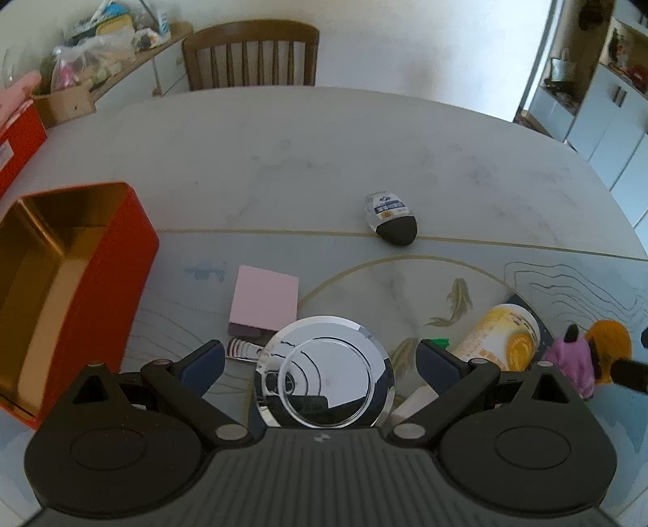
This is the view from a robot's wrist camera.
Measured from the camera, the black cap at [398, 232] is 23.3 centimeters away.
From where the picture was taken, the round chrome disc at [324, 373] is about 15.2 centimeters away.
From the lens, the spot at [119, 72] is about 47.5 centimeters away.
The straight-line distance between the spot at [200, 76] and the spot at [235, 56] is 13.9 centimeters.
As far as I can tell, the pink box at [265, 302] is 18.8 centimeters from the camera.
Along the camera's viewing axis, the wooden chair at [252, 31] is 72.8 centimeters out.
Measured from the camera, the spot at [200, 76] is 82.8 centimeters away.
Looking at the spot at [244, 354] and the spot at [235, 56], what sits nearer the lens is the spot at [244, 354].
